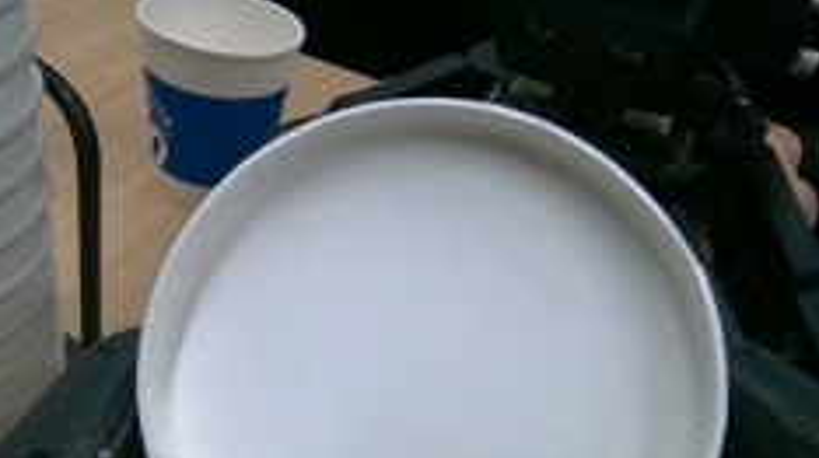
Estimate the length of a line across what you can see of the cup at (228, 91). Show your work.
Actual size ≈ 6.8 cm
Endpoints: (150, 99), (289, 85)
Size in pixels = √((289 − 150)² + (99 − 85)²) = 140 px
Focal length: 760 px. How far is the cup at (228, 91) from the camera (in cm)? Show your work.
Depth = focal length × actual size ÷ size in pixels = 760 × 6.8 ÷ 140 = 36.9 cm
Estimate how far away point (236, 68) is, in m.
0.348
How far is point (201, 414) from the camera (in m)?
0.079
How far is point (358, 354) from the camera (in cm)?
7.9
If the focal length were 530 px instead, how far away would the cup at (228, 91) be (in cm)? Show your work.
Depth = focal length × actual size ÷ size in pixels = 530 × 6.8 ÷ 140 = 25.7 cm
